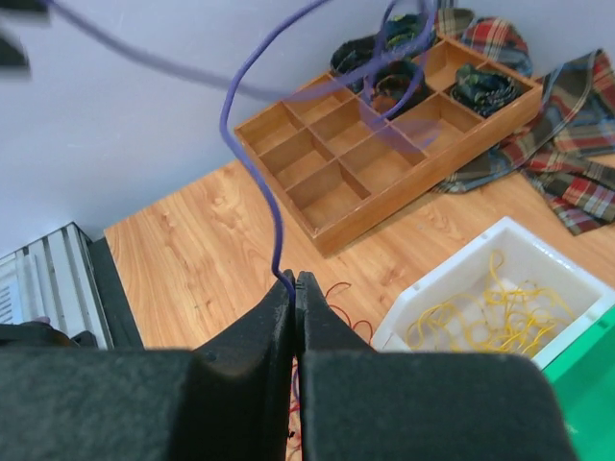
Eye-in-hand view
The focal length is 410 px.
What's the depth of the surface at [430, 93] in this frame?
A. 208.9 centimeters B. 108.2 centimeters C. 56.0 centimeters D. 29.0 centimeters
C.
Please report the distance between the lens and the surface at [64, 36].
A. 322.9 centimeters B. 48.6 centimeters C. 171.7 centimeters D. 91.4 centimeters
B.
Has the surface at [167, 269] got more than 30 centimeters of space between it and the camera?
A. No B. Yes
B.
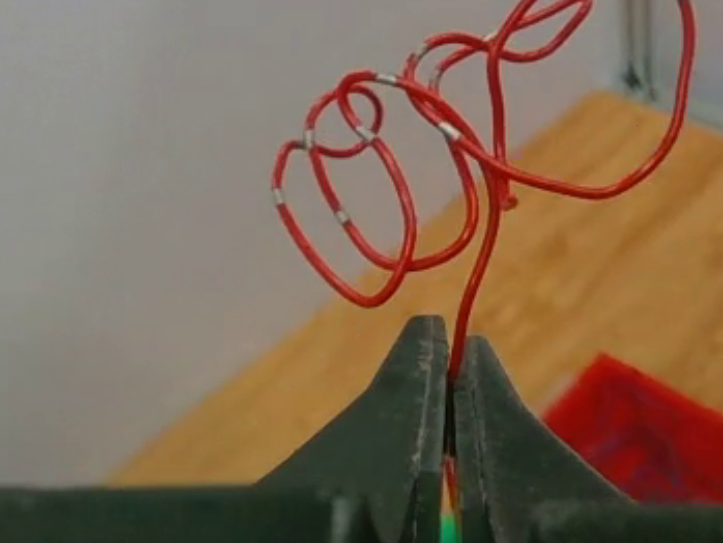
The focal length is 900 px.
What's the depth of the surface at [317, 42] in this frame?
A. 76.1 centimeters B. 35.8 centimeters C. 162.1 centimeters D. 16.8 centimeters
A.
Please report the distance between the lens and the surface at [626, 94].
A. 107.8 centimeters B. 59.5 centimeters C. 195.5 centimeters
A.
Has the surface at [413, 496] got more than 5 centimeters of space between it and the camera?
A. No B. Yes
B.
